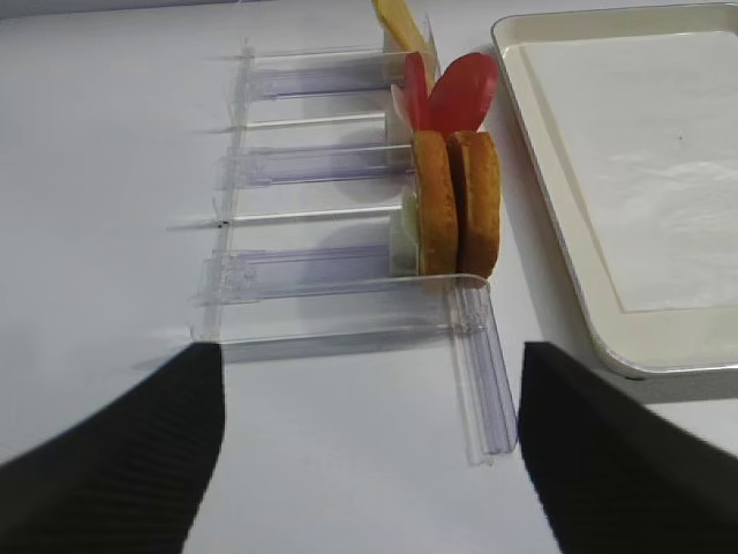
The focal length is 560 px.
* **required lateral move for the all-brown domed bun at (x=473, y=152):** right
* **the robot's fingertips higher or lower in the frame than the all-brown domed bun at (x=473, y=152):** lower
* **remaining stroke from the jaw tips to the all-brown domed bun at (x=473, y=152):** 20.6 centimetres
